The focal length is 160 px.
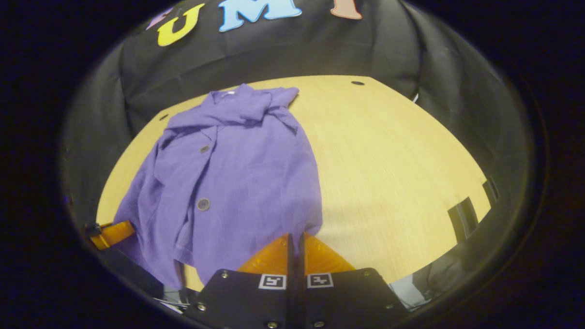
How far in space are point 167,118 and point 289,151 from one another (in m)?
0.648

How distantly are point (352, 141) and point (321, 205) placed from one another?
14.4 cm

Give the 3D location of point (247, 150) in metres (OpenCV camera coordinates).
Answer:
(-0.071, -0.026, 0.240)

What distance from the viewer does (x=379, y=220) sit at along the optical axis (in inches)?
5.90

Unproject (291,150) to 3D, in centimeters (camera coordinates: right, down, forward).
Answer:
(-0.1, -2.4, 23.2)

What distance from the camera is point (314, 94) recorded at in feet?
1.342

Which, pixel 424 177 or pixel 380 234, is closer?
pixel 380 234

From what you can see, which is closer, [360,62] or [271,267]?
[271,267]

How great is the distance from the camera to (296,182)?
0.189 meters

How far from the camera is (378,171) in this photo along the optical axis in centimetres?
19.9

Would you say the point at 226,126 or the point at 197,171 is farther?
the point at 226,126

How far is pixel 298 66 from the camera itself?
55.6 centimetres

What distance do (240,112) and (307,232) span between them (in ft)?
0.872

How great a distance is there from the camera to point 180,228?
13.4 centimetres

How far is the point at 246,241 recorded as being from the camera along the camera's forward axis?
0.461ft

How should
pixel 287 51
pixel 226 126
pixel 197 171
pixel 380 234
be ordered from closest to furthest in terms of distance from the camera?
pixel 380 234
pixel 197 171
pixel 226 126
pixel 287 51

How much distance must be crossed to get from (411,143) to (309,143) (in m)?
0.203

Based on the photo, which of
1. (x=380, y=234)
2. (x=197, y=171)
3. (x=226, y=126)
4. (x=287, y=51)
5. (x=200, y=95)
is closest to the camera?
(x=380, y=234)

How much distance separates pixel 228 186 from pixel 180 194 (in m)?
0.076

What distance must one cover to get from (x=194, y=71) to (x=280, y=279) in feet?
2.890

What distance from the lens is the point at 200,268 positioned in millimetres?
111

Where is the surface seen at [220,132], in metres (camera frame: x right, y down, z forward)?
(-0.145, -0.073, 0.286)

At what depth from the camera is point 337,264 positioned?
0.082 m
